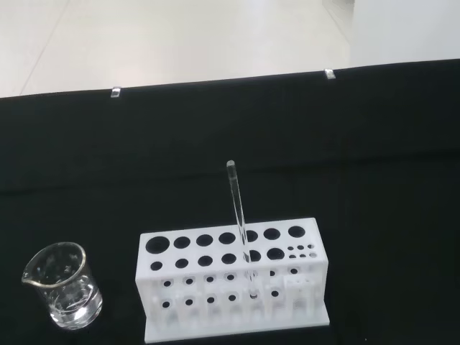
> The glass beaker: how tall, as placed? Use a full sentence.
In this pose, the height of the glass beaker is 3.7 in.
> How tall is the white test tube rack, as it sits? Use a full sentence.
As it sits, the white test tube rack is 3.4 in tall.
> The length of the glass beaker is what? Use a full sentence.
In real life, the glass beaker is about 4.4 in long.
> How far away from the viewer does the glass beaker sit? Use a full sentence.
In camera coordinates, the glass beaker has a depth of 22.2 in.
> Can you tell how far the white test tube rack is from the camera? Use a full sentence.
The distance from the camera to the white test tube rack comes out to 20.9 in.
